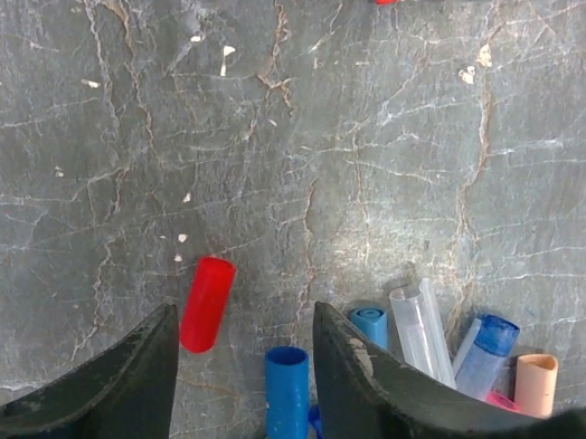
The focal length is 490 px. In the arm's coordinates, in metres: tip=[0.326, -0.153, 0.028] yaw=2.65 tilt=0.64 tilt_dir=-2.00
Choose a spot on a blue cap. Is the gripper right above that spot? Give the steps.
Blue cap: at (286, 392)
Going straight down, the gripper lands at: (248, 294)
Error right in the image: about 0.013 m
Error up in the image: about -0.031 m
Image right, in the arm's axes = (cos(yaw), sin(yaw)) = (cos(2.65), sin(2.65)) = (-0.882, 0.472)
Image up, in the arm's axes = (-sin(yaw), cos(yaw)) = (-0.472, -0.882)
Move = error right * image right + error up * image up = 0.013 * (-0.882, 0.472) + (-0.031) * (-0.472, -0.882) = (0.003, 0.033) m
Target = tip + move = (0.326, -0.153) + (0.003, 0.033) = (0.329, -0.120) m
Distance to move = sqrt(0.003^2 + 0.033^2) = 0.033 m
Lined up (within 0.02 m)? 0.033 >= 0.02, so no
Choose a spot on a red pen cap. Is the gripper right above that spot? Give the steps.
Red pen cap: at (206, 304)
Going straight down, the gripper lands at: (248, 294)
Error right in the image: about -0.013 m
Error up in the image: about 0.000 m
Image right, in the arm's axes = (cos(yaw), sin(yaw)) = (cos(2.65), sin(2.65)) = (-0.882, 0.472)
Image up, in the arm's axes = (-sin(yaw), cos(yaw)) = (-0.472, -0.882)
Move = error right * image right + error up * image up = -0.013 * (-0.882, 0.472) + 0.000 * (-0.472, -0.882) = (0.011, -0.006) m
Target = tip + move = (0.326, -0.153) + (0.011, -0.006) = (0.337, -0.159) m
Distance to move = sqrt(0.011^2 + (-0.006)^2) = 0.013 m
Lined up (within 0.02 m)? 0.013 < 0.02, so yes
